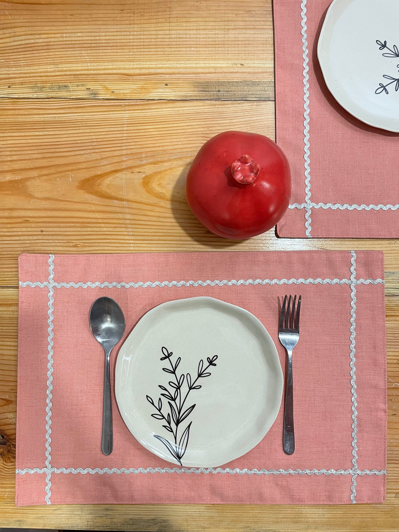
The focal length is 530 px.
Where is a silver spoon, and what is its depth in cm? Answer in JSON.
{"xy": [108, 340], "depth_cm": 64.3}
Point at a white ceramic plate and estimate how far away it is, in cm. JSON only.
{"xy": [222, 382], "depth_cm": 64.5}
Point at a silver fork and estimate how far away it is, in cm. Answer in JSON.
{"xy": [289, 344], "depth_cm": 64.4}
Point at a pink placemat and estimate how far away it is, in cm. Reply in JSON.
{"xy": [247, 285], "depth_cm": 65.1}
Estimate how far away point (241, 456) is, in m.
0.628
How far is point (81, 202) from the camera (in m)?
0.663
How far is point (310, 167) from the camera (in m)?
0.654
